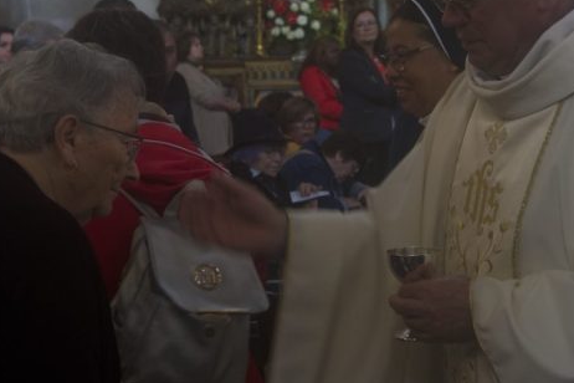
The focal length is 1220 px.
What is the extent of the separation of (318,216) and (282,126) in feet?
12.5

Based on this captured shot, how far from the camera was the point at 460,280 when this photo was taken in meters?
2.12

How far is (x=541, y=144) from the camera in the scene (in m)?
2.23

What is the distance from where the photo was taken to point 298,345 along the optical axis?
251cm

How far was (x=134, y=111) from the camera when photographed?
2.31m

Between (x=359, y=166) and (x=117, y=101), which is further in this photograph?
(x=359, y=166)

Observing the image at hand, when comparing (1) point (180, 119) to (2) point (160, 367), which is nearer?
(2) point (160, 367)

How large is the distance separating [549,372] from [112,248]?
99 cm

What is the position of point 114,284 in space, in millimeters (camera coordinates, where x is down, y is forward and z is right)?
(193, 2544, -358)

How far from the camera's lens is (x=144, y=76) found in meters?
3.04

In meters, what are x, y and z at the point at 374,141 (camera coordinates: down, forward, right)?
(-0.31, 7.39, 0.53)

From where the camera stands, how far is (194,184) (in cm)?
247

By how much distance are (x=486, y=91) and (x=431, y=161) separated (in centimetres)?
32

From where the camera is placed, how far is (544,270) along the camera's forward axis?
2166 millimetres

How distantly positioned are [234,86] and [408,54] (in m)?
8.53

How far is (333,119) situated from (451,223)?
5745 mm

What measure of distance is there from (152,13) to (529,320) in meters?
10.9

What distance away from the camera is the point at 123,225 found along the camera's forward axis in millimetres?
2556

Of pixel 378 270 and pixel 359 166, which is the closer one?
pixel 378 270

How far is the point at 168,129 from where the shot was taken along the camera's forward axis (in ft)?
8.52

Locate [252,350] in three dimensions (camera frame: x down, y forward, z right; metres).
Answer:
(0.49, 3.78, -0.11)
